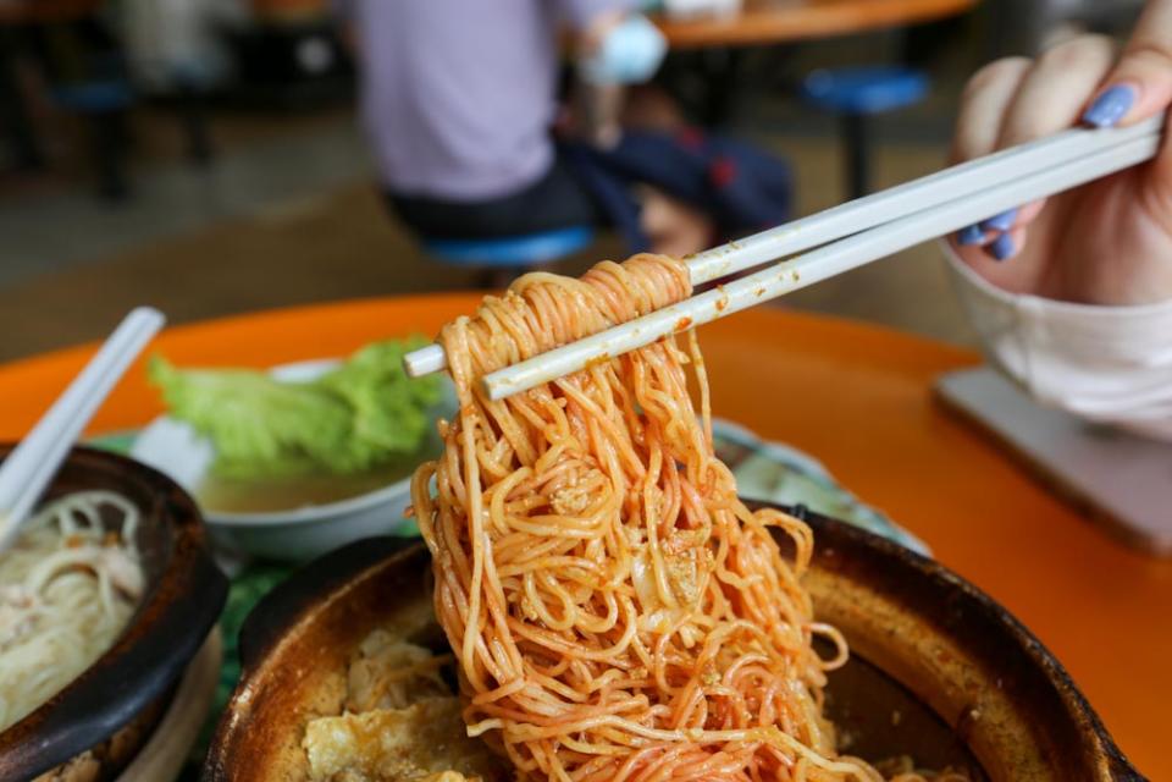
[request] Figure out whether the bowl of soup at (289, 499) or the point at (1044, 102) is nearer the camera.
[reply] The point at (1044, 102).
[request] Give the 3D distance separating the bowl of soup at (289, 499) and the chopstick at (844, 238). Round it.
[reply] ~0.27m.
[request] The green lettuce leaf vs the white chopstick at (879, 207), which is nearer the lens?
[reply] The white chopstick.
[request] farther from camera: the chopstick at (844, 238) than the point at (292, 545)?
[reply] Nope.
[request] How much distance lies between the white chopstick at (879, 207) and the green lettuce leaf at (305, 414), point to point? Round it.
[reply] ~0.28m.
